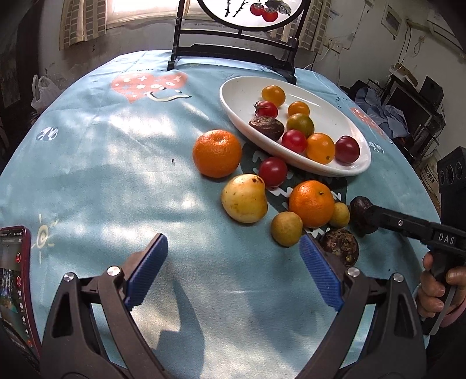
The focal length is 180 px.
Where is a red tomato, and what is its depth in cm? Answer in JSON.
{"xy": [272, 170], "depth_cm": 16.8}
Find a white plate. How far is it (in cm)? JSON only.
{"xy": [240, 92], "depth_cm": 27.4}
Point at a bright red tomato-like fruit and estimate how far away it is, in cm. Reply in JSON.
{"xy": [347, 147], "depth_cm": 19.9}
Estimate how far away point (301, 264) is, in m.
0.132
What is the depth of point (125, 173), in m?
0.152
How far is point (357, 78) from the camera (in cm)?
102.5
